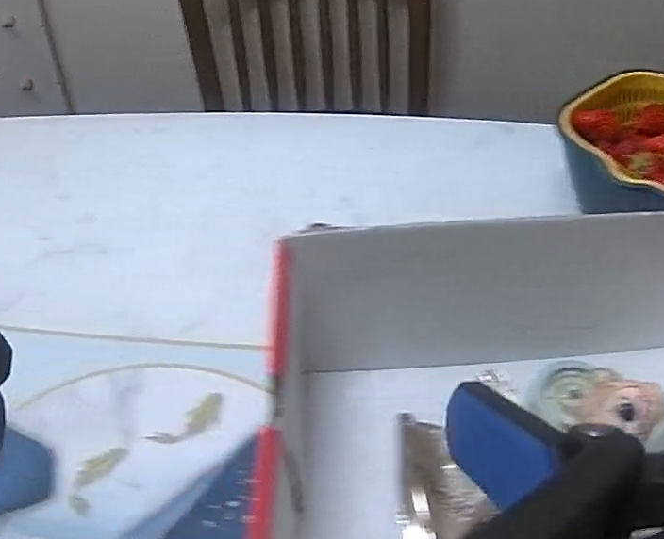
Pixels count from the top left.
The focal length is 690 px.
farther of point (117, 151) and point (644, 19)	point (644, 19)
farther of point (477, 498) and point (592, 263)	point (592, 263)
farther of point (248, 470) and point (275, 317)	point (248, 470)
